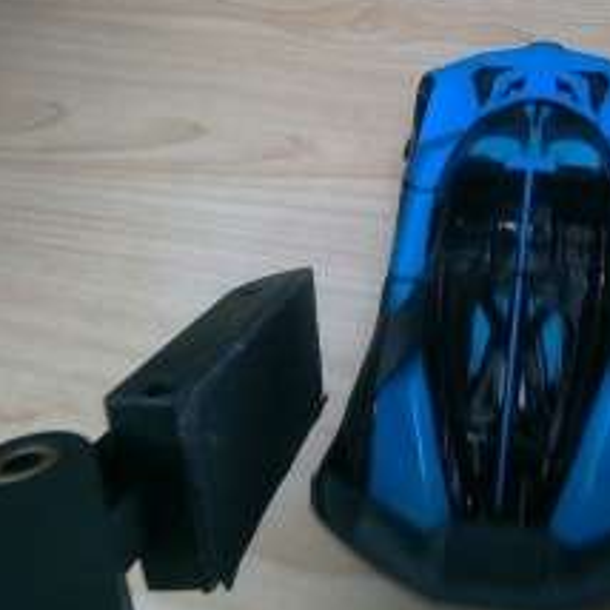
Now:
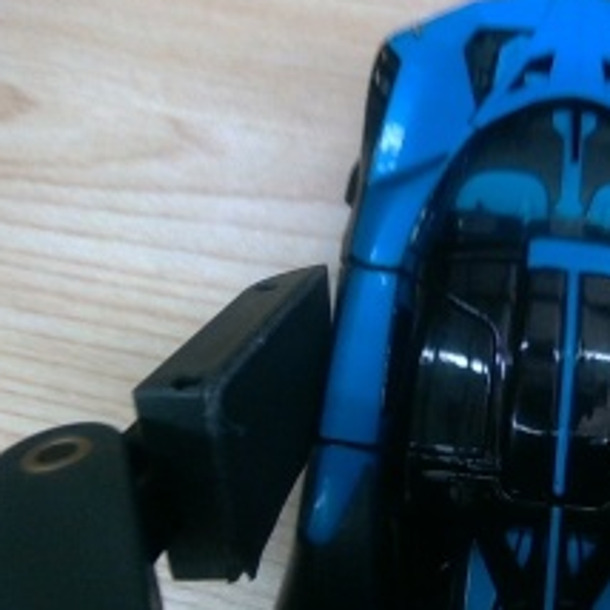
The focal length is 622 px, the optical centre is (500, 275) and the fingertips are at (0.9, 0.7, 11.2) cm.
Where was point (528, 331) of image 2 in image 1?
[505, 205]
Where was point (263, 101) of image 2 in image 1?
[348, 123]
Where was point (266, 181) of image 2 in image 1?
[350, 167]
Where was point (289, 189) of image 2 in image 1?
[364, 171]
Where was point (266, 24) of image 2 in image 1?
[350, 79]
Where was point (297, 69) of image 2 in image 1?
[369, 104]
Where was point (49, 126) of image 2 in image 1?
[216, 143]
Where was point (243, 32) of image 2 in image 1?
[335, 85]
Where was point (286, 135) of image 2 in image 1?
[362, 141]
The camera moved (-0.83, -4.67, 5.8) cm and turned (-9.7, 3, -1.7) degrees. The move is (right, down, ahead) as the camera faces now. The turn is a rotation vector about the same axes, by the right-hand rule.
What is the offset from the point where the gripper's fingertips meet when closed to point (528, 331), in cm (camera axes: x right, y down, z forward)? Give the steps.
In image 1: (505, 205)
Lens distortion: small
Corrected for the turn = (505, 205) rotated by (9.7, -3, 1.7) degrees = (476, 95)
Disparity in y = 95 - 331 = -236 px
Pixels from centre = 95 - 275 = -180 px
Depth = (focal length × move down - pixels from centre × move ahead) / disparity = (622 × (-4.67) - (-180) × 5.8) / (-236) = (-2904.74 - (-1044)) / (-236) = -1860.74 / (-236) = 7.9 cm
Right of the camera = (x - centre x) × depth / focal length = (528 - 500) × 7.9 / 622 = 0.4 cm
Down from the camera = (y - centre y) × depth / focal length = (331 - 275) × 7.9 / 622 = 0.7 cm
From the fingertips = (right, down, depth) - fingertips = (0.4, 0.7, 7.9) - (0.9, 0.7, 11.2) = (-0.5, 0.0, -3.3) cm
If I closed now, would that point be between the fingertips? maybe
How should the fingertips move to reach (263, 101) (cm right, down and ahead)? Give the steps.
In image 1: (348, 123)
Lens distortion: small
Corrected for the turn = (348, 123) rotated by (9.7, -3, 1.7) degrees = (309, -3)
Disparity in y = -3 - 101 = -104 px
Pixels from centre = -3 - 275 = -278 px
Depth = (focal length × move down - pixels from centre × move ahead) / disparity = (622 × (-4.67) - (-278) × 5.8) / (-104) = (-2904.74 - (-1612.4)) / (-104) = -1292.34 / (-104) = 12.4 cm
Right of the camera = (x - centre x) × depth / focal length = (263 - 500) × 12.4 / 622 = -4.7 cm
Down from the camera = (y - centre y) × depth / focal length = (101 - 275) × 12.4 / 622 = -3.5 cm
From the fingertips = (right, down, depth) - fingertips = (-4.7, -3.5, 12.4) - (0.9, 0.7, 11.2) = (-5.6, -4.2, 1.2) cm
If I closed now, would that point be between the fingertips? no
